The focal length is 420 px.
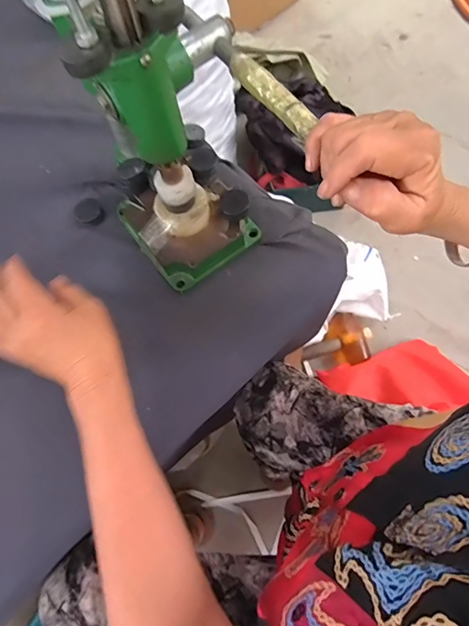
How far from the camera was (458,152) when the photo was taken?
115.0 centimetres

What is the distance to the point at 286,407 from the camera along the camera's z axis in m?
0.471

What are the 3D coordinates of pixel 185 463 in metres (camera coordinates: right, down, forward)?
(-0.091, 0.278, 0.776)

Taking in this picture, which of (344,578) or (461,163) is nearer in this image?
(344,578)

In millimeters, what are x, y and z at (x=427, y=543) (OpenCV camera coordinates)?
(108, 129, 241)

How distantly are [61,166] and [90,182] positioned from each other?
5.0 centimetres

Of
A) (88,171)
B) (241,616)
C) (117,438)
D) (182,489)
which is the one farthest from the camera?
(182,489)

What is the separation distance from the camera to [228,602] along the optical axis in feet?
1.416

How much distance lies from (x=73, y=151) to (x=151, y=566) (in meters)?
0.484

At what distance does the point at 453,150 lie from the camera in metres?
1.153

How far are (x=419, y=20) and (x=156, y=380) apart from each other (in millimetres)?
1446

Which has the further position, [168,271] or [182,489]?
[182,489]

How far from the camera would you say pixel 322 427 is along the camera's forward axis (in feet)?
1.548

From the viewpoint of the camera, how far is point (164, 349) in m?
0.442

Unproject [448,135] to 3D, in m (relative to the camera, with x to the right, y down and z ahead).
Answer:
(0.576, -0.478, 1.153)

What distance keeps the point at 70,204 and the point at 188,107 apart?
0.418 meters

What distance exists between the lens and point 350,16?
1.340 m

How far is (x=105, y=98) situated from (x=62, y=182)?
0.237m

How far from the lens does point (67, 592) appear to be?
1.308 ft

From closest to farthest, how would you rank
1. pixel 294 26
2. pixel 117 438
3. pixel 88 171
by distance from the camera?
pixel 117 438, pixel 88 171, pixel 294 26

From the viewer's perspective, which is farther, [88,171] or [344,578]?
[88,171]

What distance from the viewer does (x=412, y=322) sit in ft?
3.062

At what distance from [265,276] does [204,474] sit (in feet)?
1.716
